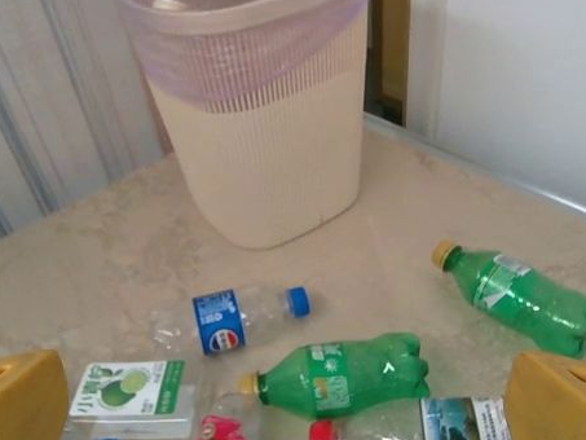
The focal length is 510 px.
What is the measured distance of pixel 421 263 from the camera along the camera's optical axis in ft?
1.925

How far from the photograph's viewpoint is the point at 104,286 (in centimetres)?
60.9

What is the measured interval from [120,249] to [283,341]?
10.40 inches

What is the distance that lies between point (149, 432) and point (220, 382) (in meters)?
0.080

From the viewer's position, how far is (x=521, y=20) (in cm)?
64.8

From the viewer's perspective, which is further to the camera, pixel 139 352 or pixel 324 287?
pixel 324 287

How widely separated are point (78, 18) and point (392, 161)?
493mm

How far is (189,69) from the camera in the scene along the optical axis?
45.7 cm

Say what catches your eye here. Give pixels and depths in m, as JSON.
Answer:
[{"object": "bin", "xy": [259, 143], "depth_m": 0.522}]

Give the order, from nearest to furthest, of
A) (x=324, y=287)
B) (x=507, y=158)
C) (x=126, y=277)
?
(x=324, y=287), (x=126, y=277), (x=507, y=158)

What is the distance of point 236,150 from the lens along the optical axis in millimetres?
523

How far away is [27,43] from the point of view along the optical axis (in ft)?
2.196

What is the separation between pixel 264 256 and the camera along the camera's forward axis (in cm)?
62.1

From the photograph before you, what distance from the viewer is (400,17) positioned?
0.794 meters

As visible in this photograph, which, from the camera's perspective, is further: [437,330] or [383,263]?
[383,263]

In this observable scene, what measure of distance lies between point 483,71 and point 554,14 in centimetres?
13.3

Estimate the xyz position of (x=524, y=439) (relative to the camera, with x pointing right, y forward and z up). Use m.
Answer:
(0.040, 0.091, -0.038)

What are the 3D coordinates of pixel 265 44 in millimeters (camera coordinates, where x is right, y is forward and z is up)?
(-24, 449, 158)
